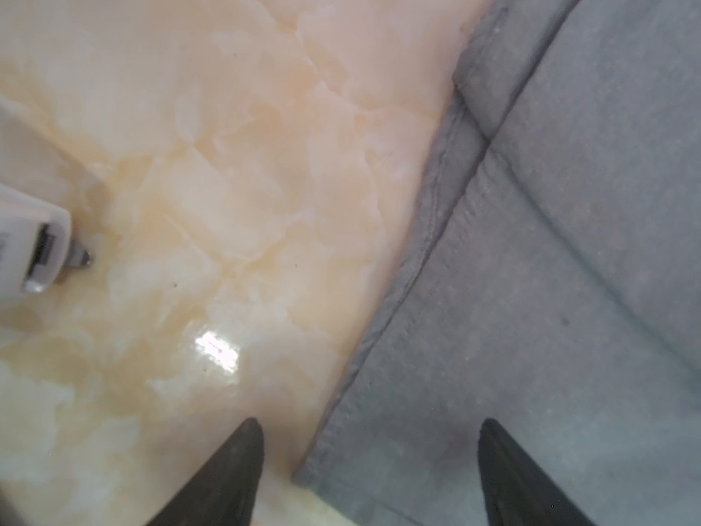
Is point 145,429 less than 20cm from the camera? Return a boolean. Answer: True
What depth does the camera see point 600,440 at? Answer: About 10.3cm
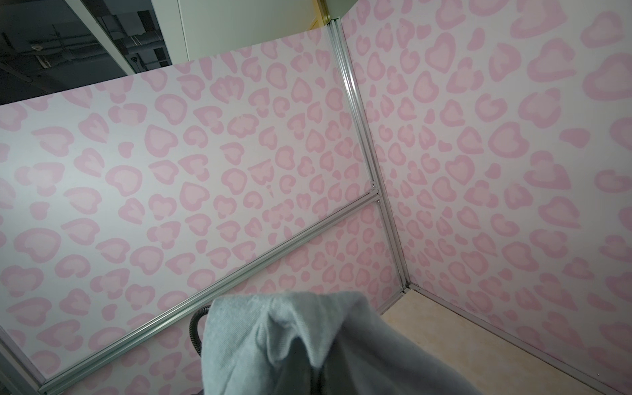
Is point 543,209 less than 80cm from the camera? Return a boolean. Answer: True
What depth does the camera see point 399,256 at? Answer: About 92.2cm
